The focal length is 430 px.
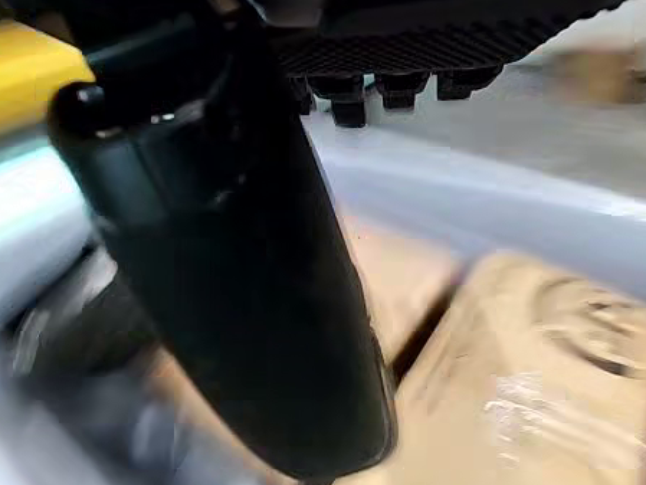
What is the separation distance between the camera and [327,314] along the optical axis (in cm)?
7.1

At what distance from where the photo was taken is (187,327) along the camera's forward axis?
0.068 meters

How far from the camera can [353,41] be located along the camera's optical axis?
0.062 metres

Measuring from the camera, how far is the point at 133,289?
2.64 inches

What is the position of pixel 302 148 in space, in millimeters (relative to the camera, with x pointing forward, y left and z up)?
(64, 3, 14)

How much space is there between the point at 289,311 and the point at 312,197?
1.8cm

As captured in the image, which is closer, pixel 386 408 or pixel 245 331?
pixel 245 331

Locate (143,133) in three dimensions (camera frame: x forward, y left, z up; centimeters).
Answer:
(5.1, 2.0, 1.3)

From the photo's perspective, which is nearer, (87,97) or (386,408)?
(87,97)

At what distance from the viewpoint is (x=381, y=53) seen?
0.067 m

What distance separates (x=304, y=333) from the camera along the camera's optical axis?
70 mm

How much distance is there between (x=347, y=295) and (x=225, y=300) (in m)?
0.022

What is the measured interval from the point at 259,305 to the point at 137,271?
0.058 feet

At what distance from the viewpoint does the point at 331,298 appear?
71 mm

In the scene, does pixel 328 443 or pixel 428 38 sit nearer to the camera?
pixel 428 38

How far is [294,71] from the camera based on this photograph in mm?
73

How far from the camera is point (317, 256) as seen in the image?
0.067m

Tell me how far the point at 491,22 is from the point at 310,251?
40 millimetres

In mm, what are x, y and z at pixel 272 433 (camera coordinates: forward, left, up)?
(82, 9, -35)

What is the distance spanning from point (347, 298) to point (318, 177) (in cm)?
2.2
